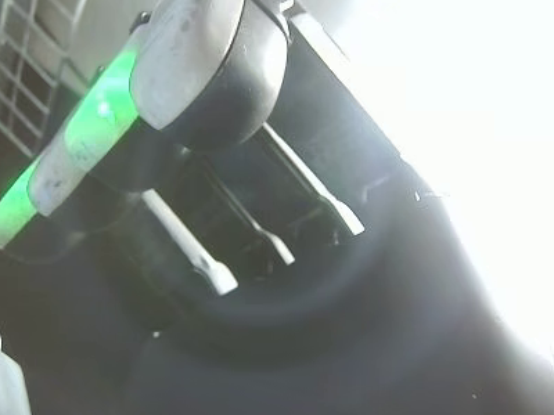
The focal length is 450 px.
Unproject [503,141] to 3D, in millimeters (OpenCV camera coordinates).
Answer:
(232, -68, 472)

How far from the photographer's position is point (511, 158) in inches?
19.01

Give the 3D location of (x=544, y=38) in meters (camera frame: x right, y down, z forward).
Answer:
(0.230, -0.146, 0.391)

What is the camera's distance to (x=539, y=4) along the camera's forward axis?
37.3 cm

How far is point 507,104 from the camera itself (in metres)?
0.442

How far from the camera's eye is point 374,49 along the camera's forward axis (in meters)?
0.426

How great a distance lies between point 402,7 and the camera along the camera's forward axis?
0.395 m

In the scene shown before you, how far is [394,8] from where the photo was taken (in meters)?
0.396

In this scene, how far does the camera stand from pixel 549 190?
49.9cm

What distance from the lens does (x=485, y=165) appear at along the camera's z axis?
0.496 m

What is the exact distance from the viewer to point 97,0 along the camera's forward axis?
1.464 ft

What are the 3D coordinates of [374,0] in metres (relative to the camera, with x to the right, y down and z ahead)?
(0.086, -0.183, 0.394)
